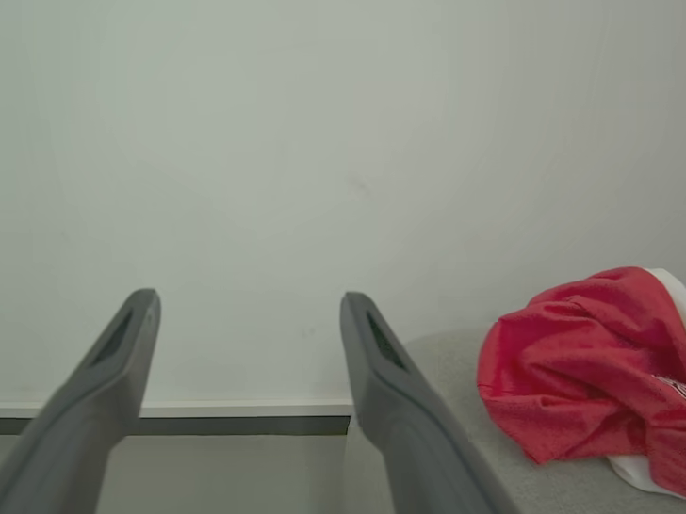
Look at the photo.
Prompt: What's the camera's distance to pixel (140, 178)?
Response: Pixel (140, 178) sits about 59.6 centimetres away.

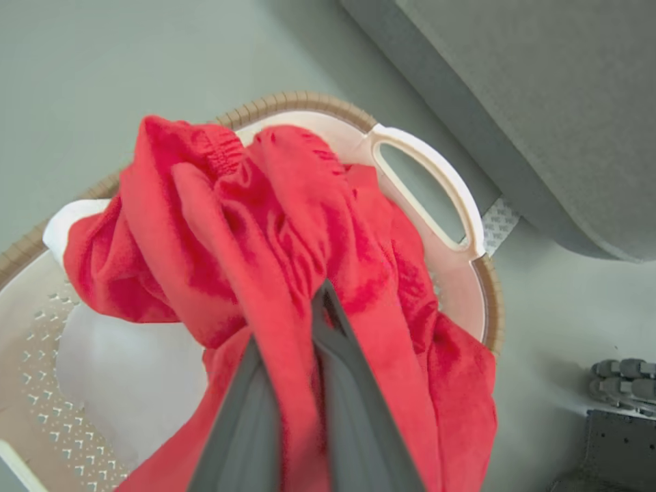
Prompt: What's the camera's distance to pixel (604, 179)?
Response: Pixel (604, 179) sits about 30.0 centimetres away.

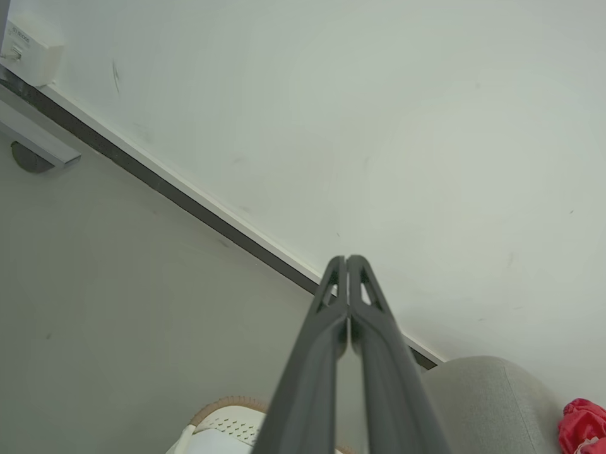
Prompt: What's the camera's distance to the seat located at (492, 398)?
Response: The seat located at (492, 398) sits about 49.9 centimetres away.

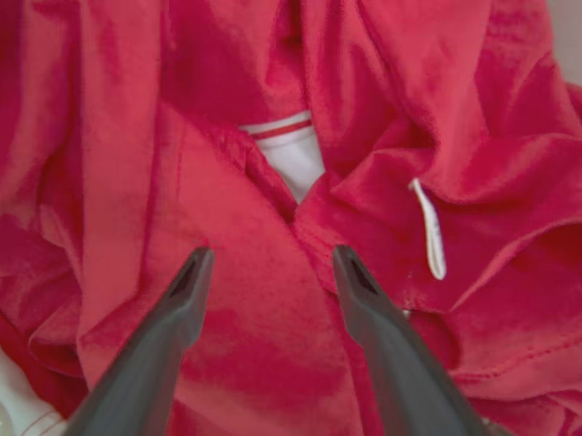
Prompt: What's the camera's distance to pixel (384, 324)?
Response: Pixel (384, 324) sits about 6.9 centimetres away.

